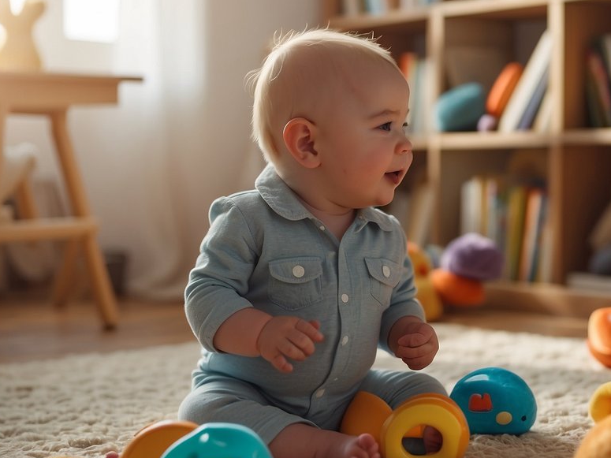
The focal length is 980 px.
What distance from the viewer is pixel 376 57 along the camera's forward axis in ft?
3.44

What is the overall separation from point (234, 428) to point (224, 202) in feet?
1.02

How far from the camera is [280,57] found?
3.47ft

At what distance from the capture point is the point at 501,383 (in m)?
1.09

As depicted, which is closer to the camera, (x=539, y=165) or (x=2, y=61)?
(x=2, y=61)

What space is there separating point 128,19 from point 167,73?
17cm

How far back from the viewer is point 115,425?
116cm

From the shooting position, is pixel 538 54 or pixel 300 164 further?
pixel 538 54

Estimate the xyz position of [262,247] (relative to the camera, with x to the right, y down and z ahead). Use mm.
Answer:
(-45, 20, 1029)

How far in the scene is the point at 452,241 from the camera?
246 cm

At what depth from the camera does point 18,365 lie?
1.58 m

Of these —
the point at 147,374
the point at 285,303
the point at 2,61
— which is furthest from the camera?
the point at 2,61

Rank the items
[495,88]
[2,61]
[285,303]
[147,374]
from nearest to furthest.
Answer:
[285,303] → [147,374] → [2,61] → [495,88]

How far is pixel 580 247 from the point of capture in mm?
2235

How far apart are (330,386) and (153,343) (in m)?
0.85

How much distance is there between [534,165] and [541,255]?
11.6 inches

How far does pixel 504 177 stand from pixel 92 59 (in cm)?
111

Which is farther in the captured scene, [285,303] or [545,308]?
[545,308]

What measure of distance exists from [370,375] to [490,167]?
1553 millimetres

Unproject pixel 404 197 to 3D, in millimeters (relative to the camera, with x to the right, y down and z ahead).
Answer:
(274, -87, 2686)

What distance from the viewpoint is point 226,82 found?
8.93 feet

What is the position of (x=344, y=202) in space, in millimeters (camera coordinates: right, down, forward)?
(43, -28, 1063)

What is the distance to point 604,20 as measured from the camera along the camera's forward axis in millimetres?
2242
